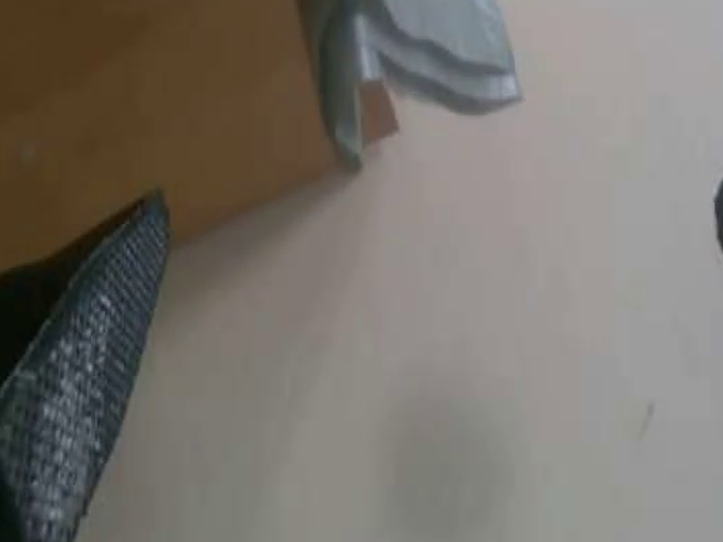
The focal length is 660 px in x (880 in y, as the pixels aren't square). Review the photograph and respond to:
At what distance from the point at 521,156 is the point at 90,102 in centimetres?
26.0

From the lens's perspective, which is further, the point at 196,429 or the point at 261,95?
the point at 196,429

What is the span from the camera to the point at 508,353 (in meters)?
0.417

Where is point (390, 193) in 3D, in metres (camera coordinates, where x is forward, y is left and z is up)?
(0.440, -0.020, 0.040)

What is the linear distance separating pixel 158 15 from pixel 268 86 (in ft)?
0.243

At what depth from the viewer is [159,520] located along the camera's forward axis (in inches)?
17.97

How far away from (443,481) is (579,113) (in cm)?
19.7

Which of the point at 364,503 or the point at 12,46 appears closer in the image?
the point at 12,46

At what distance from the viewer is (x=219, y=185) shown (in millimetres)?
404

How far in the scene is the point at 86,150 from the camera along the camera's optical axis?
32.7 cm

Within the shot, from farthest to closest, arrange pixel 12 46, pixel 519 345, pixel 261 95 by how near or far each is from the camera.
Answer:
pixel 519 345 → pixel 261 95 → pixel 12 46

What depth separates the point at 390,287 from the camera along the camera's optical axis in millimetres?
436

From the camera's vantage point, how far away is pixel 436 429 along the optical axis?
423 mm

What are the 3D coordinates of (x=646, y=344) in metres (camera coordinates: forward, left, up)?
(0.400, -0.175, -0.033)

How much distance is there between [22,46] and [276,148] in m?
0.157

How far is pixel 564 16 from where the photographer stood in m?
0.425

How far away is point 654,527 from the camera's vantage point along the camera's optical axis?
0.392 m

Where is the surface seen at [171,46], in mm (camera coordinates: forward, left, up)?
(282, 82, 73)

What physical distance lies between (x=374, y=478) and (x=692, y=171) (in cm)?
24.8

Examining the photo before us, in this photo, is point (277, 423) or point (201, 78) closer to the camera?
point (201, 78)

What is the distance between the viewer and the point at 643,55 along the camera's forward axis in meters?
0.412

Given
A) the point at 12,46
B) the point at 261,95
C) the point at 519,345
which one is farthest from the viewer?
the point at 519,345

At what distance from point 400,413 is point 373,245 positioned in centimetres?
8.4
